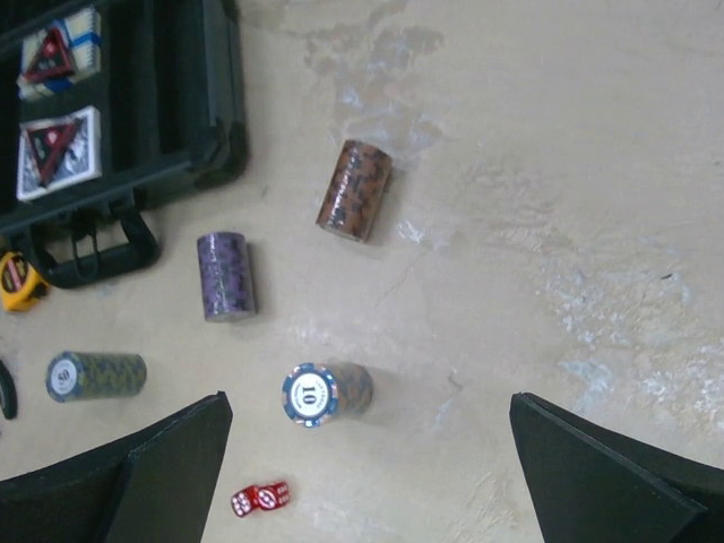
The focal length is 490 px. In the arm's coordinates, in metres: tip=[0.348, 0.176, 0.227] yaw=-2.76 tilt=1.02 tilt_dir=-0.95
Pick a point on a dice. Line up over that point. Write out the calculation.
Dice: pixel (267, 497)
Going straight down, the gripper lands at: (479, 396)
Gap right in the picture ≈ -0.156 m
Gap up in the picture ≈ -0.071 m
Picture right, in the arm's axes = (cos(yaw), sin(yaw)) = (cos(-2.76), sin(-2.76)) = (-0.928, -0.372)
Picture up, in the arm's axes = (-sin(yaw), cos(yaw)) = (0.372, -0.928)
Move = gap right × picture right + gap up × picture up = -0.156 × (-0.928, -0.372) + (-0.071) × (0.372, -0.928) = (0.118, 0.124) m
Target = tip + move = (0.348, 0.176) + (0.118, 0.124) = (0.466, 0.300) m
Length of the move = √(0.118² + 0.124²) = 0.171 m
Lined up already (within 0.02 m)? 0.171 ≥ 0.02, so no
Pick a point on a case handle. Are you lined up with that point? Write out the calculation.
Case handle: pixel (127, 257)
Going straight down, the gripper lands at: (479, 396)
Gap right in the picture ≈ -0.303 m
Gap up in the picture ≈ 0.124 m
Picture right, in the arm's axes = (cos(yaw), sin(yaw)) = (cos(-2.76), sin(-2.76)) = (-0.928, -0.372)
Picture up, in the arm's axes = (-sin(yaw), cos(yaw)) = (0.372, -0.928)
Move = gap right × picture right + gap up × picture up = -0.303 × (-0.928, -0.372) + 0.124 × (0.372, -0.928) = (0.327, -0.002) m
Target = tip + move = (0.348, 0.176) + (0.327, -0.002) = (0.675, 0.174) m
Length of the move = √(0.327² + (-0.002)²) = 0.327 m
Lined up (within 0.02 m)? 0.327 ≥ 0.02, so no
